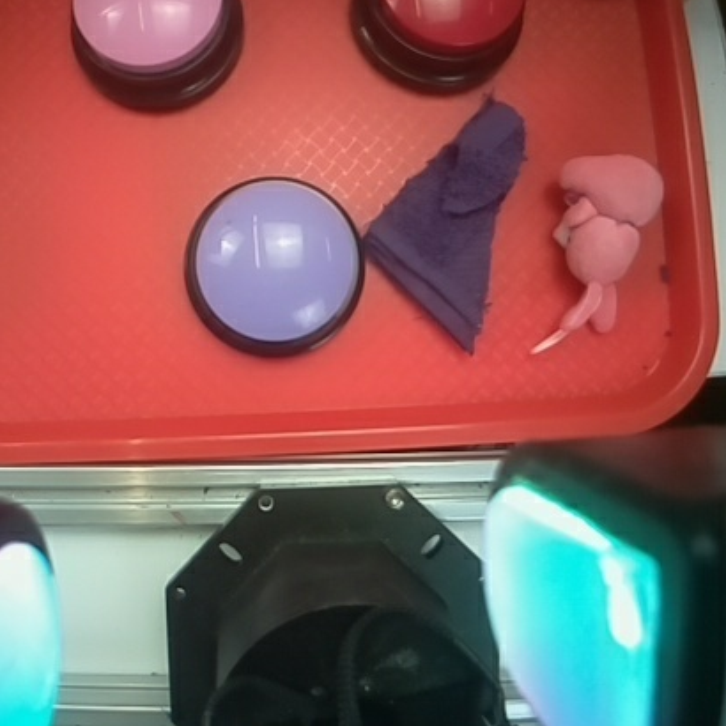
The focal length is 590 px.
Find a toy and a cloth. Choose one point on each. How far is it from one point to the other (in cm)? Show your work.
Toy: pixel (604, 232), depth ≈ 27.0 cm
Cloth: pixel (457, 222), depth ≈ 28.9 cm
Offset across the image ≈ 6.6 cm
Depth offset = 28.9 − 27.0 = 1.9 cm
Distance = √(offset across the image² + depth offset²) = √(6.6² + 1.9²) = 6.9 cm
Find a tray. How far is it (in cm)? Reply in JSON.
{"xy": [7, 372], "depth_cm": 29.2}
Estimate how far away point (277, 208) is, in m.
0.269
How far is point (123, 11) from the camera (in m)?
0.268
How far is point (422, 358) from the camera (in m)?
0.295
